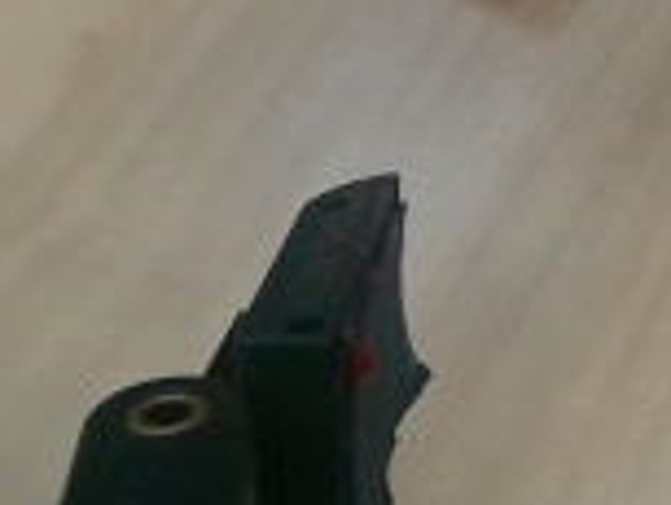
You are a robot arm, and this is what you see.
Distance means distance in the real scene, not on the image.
Tell me the distance between the spot at pixel (x=405, y=24) and the spot at pixel (x=287, y=362). A rough figure will do. Answer in a sentence.
The spot at pixel (x=405, y=24) and the spot at pixel (x=287, y=362) sit about 0.25 m from each other.
How far back from the lens is the spot at pixel (x=467, y=331)? A rough figure will do. Tell me briefly.
The spot at pixel (x=467, y=331) sits 0.26 m from the camera.
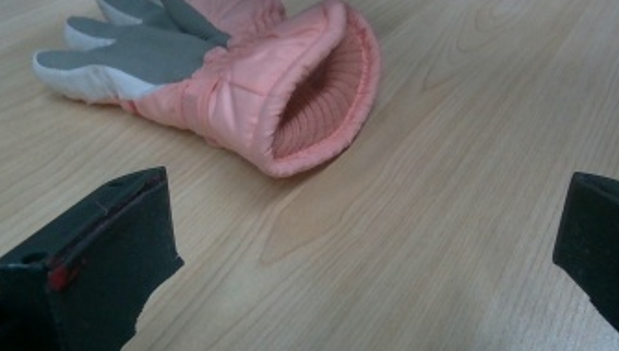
Tell me the distance between the spot at pixel (x=440, y=228) and the spot at pixel (x=250, y=242). A rough figure will do. Answer in a sentence.
The spot at pixel (x=440, y=228) and the spot at pixel (x=250, y=242) sit about 0.07 m from each other.
How far back from the lens is the spot at pixel (x=440, y=228)? A rough figure will do. Tell me briefly.
The spot at pixel (x=440, y=228) sits 0.15 m from the camera.
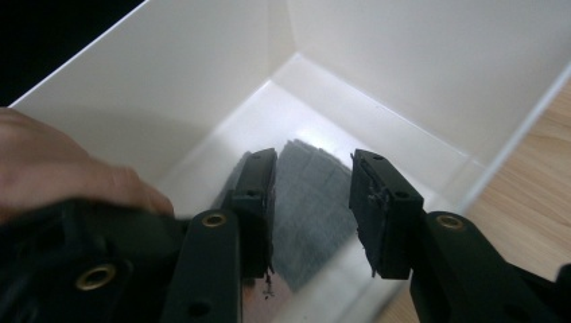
Tell me the distance between the spot at pixel (x=443, y=137) and the spot at pixel (x=406, y=123). A rough figure will do. Answer in a sentence.
The spot at pixel (x=443, y=137) and the spot at pixel (x=406, y=123) sit about 0.03 m from each other.
How far back from the lens is the spot at pixel (x=77, y=123)? A rough figure will do. Tell me briefly.
The spot at pixel (x=77, y=123) sits 0.20 m from the camera.
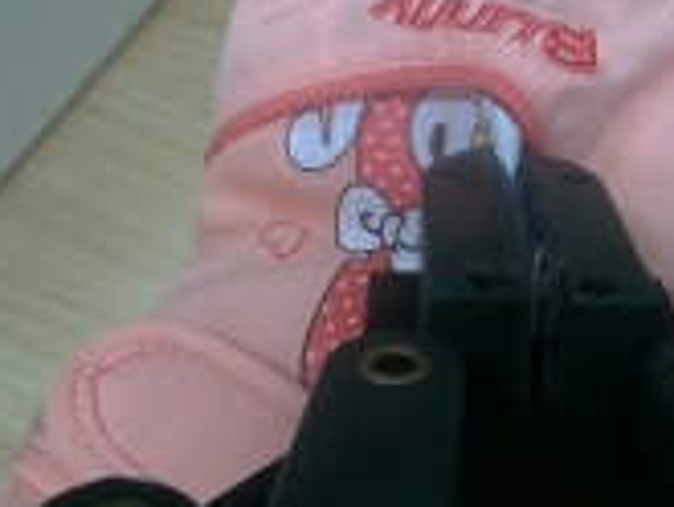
Tell me the distance between the spot at pixel (x=627, y=67) and the spot at pixel (x=655, y=345). A rough figure will do. Answer in a sentence.
The spot at pixel (x=627, y=67) and the spot at pixel (x=655, y=345) sit about 0.06 m from each other.
How far back from the lens is the spot at pixel (x=655, y=345)? A rough figure will do. Tell me briefly.
The spot at pixel (x=655, y=345) sits 0.08 m from the camera.
